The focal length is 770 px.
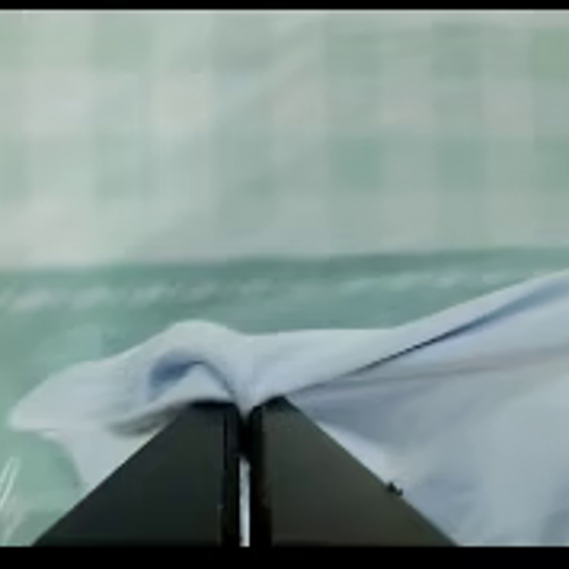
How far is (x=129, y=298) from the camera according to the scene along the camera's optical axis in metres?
0.459

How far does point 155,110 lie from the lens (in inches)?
18.81

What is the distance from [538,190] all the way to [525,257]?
1.98 inches

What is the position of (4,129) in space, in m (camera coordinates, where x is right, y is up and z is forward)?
(-0.165, 0.092, 0.449)

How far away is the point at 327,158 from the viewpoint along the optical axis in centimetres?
50.6

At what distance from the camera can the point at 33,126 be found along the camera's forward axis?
17.87 inches

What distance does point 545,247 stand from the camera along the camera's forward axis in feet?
1.780

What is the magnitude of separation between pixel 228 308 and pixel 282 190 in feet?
0.280

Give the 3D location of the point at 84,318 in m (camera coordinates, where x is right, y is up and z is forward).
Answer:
(-0.118, -0.020, 0.451)

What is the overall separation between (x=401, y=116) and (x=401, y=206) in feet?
0.202

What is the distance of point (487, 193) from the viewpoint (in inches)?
21.11

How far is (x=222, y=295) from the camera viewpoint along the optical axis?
18.69 inches

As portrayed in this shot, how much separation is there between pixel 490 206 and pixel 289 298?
160 millimetres

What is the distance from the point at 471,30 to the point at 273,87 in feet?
0.503

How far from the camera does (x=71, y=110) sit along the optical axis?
1.514 ft

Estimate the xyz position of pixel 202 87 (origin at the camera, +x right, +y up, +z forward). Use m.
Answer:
(-0.052, 0.125, 0.487)

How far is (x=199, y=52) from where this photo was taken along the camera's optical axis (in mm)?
489

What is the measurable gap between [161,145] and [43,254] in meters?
0.099
